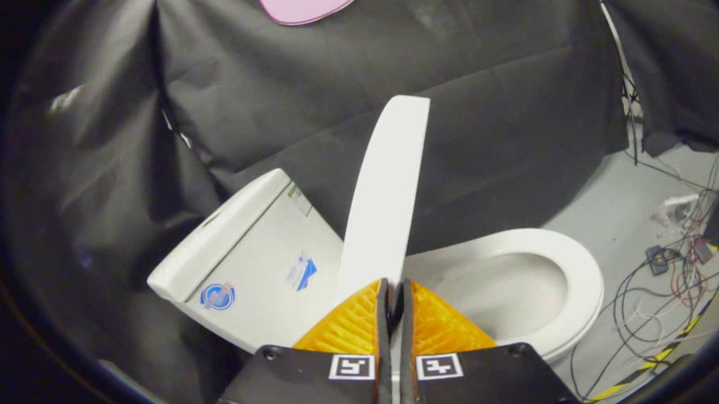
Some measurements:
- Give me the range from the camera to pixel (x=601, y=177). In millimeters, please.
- 786 mm
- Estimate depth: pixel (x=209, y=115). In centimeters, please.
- 58.4 cm
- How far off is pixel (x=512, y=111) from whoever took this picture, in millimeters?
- 582 mm
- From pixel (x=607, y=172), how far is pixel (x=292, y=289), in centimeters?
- 129.2 cm
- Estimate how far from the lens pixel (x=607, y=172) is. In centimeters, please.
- 78.0 cm
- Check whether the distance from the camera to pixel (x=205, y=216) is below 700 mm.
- yes
